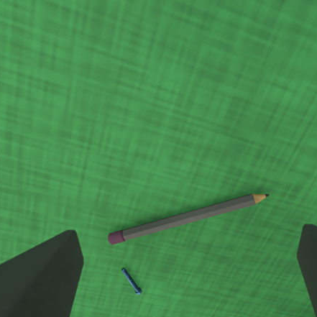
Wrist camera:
Input: What distance lies between the pencil at <185, 218> and the tips of the gripper? In m, please. Reply in plain English.
Output: The fingertips are 0.088m from the pencil at <185, 218>.
Input: What distance lies between the bolt at <131, 281> and the tips of the gripper? In m, please. Reply in plain English.
Output: The fingertips are 0.136m from the bolt at <131, 281>.
